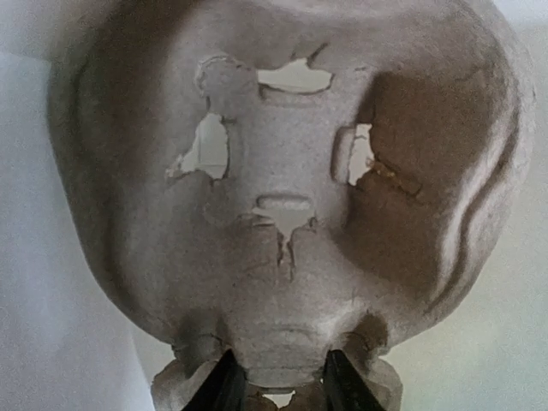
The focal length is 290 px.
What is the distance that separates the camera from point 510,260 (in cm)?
25.6

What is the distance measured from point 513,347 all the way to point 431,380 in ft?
0.44

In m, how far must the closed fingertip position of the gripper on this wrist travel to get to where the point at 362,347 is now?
0.03

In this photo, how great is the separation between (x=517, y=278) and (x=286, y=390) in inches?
13.13

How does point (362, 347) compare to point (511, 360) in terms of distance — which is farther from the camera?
point (511, 360)

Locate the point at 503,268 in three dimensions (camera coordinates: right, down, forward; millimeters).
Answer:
(252, 61, 257)

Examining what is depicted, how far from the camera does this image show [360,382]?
6.9 centimetres

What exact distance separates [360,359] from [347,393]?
0.02m

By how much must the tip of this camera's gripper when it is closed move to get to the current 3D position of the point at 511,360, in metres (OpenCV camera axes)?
(0.318, 0.149, 0.183)

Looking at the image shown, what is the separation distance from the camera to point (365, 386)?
6.7cm

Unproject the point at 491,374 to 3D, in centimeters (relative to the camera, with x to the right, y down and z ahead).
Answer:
(28.4, 21.7, 27.7)

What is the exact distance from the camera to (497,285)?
0.26 meters

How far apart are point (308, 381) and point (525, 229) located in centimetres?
32.5

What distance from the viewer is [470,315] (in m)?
0.26

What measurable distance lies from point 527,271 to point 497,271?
2.38 inches

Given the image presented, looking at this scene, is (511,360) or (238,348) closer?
(238,348)

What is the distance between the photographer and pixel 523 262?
25.7 centimetres

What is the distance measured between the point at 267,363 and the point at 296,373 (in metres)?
0.01

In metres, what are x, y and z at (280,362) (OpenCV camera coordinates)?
(0.000, 0.045, 0.080)

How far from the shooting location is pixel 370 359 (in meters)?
0.08

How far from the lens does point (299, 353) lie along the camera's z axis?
0.262 ft

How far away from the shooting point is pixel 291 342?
7.9 cm
